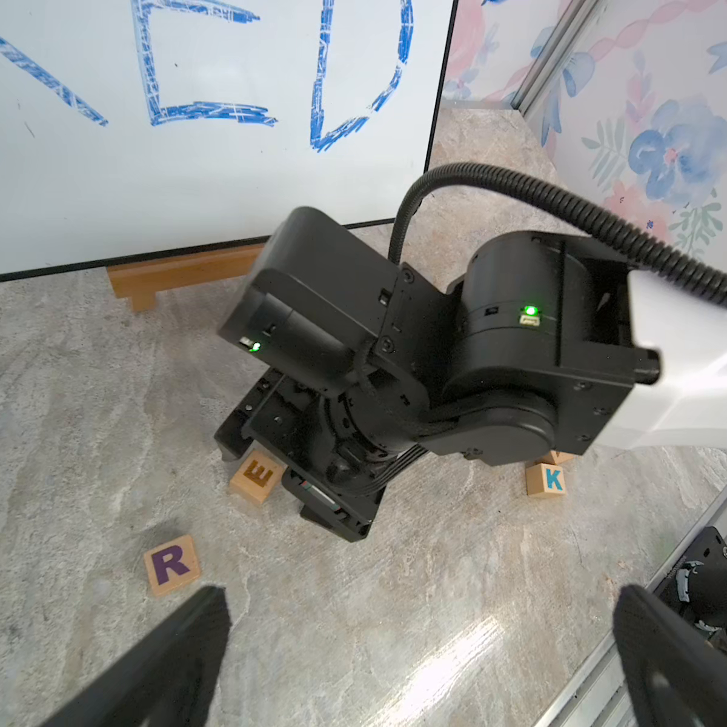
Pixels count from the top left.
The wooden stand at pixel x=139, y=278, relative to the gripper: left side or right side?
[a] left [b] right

a

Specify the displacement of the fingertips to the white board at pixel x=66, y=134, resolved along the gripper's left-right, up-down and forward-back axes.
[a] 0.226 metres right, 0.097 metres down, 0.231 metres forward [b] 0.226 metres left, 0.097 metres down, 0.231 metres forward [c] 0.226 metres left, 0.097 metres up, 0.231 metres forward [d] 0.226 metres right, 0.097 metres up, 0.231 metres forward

c

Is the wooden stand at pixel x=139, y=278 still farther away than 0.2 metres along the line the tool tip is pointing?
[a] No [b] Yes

b

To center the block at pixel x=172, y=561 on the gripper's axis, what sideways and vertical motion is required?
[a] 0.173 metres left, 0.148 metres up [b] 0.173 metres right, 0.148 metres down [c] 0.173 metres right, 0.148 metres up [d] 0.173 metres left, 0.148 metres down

d

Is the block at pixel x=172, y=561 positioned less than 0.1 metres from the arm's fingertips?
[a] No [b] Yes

a

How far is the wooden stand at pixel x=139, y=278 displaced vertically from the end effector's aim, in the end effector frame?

0.004 metres up

